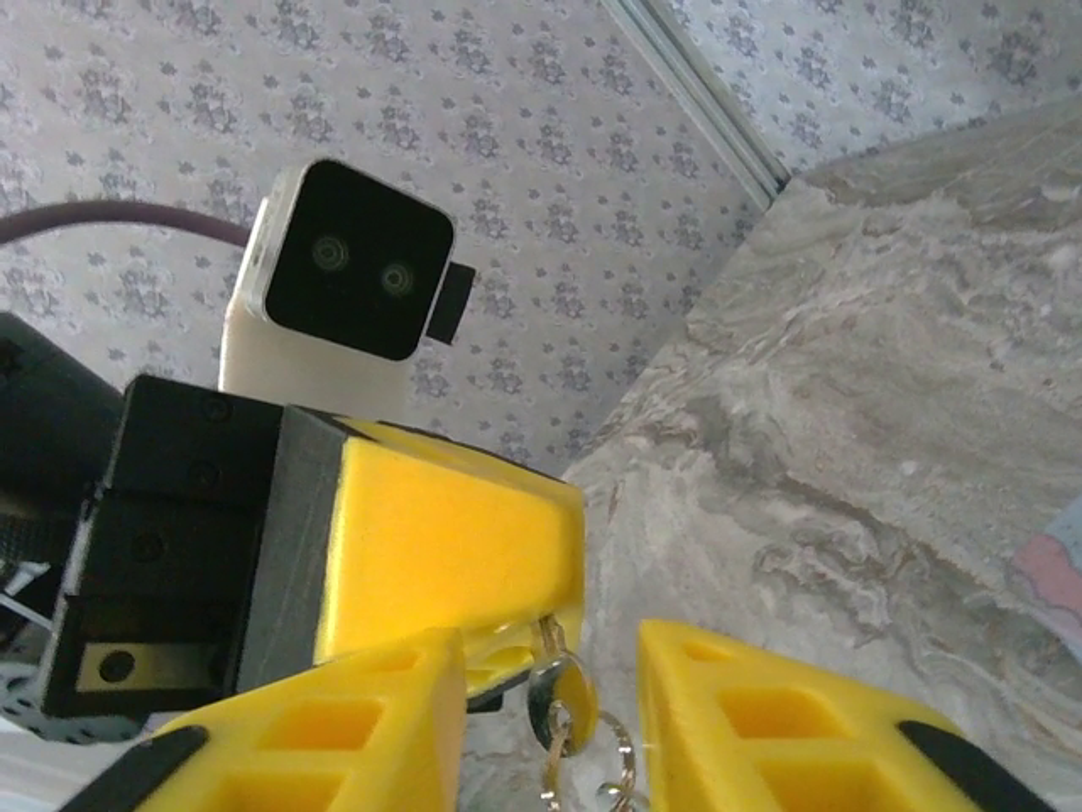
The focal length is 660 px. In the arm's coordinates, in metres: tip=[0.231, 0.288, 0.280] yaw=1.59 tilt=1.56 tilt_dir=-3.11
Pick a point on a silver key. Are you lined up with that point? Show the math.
Silver key: at (562, 691)
Spot straight below the gripper: (550, 656)
Gap right in the image ~ -0.001 m
Gap up in the image ~ -0.003 m
Image right, in the arm's axes = (cos(yaw), sin(yaw)) = (cos(1.59), sin(1.59)) = (-0.019, 1.000)
Image up, in the arm's axes = (-sin(yaw), cos(yaw)) = (-1.000, -0.019)
Move = gap right * image right + gap up * image up = -0.001 * (-0.019, 1.000) + (-0.003) * (-1.000, -0.019) = (0.003, -0.001) m
Goal = tip + move = (0.231, 0.288) + (0.003, -0.001) = (0.234, 0.287) m
Length of the move = sqrt(0.003**2 + (-0.001)**2) = 0.003 m
Lined up (within 0.02 m)? 0.003 < 0.02, so yes
